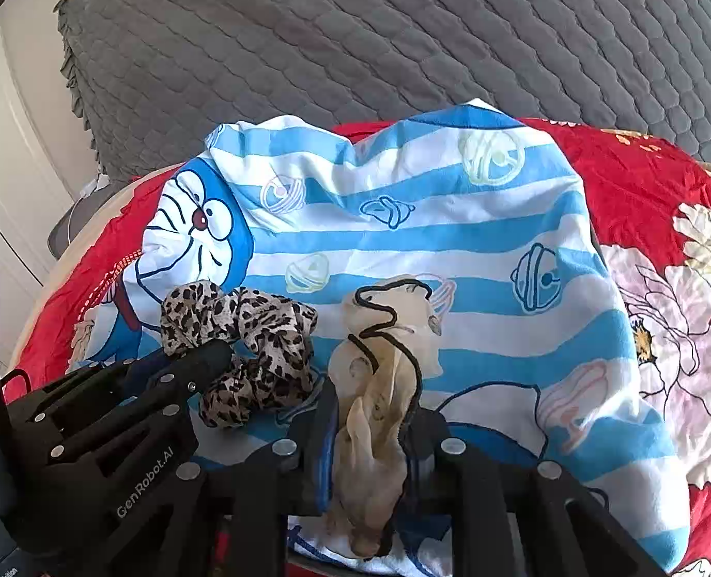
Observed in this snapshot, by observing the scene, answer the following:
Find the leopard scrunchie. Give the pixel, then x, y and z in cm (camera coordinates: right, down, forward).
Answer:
[248, 341], at (-5.1, 2.5, 14.3)

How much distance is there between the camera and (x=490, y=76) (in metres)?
0.324

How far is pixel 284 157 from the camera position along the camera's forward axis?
211 millimetres

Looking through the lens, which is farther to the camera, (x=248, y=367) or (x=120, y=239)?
(x=120, y=239)

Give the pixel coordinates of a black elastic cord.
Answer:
(403, 346)

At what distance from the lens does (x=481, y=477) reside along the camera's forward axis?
5.9 cm

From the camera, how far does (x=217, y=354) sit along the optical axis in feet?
0.432

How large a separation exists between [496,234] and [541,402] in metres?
0.109

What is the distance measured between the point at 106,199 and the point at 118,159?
0.138 metres

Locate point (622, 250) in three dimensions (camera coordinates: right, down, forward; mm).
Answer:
(177, -28, 155)

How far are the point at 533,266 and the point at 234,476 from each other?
166mm

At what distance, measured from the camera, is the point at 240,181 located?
215 mm

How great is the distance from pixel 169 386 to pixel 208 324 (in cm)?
5.1

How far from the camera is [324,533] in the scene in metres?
0.084

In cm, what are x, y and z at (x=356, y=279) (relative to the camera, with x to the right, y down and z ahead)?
(0.0, -0.5, 19.6)

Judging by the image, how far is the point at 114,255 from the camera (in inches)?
11.53

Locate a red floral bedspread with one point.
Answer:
(657, 187)

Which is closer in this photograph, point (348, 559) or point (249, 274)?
point (348, 559)

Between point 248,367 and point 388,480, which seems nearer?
point 388,480

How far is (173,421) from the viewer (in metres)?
0.086
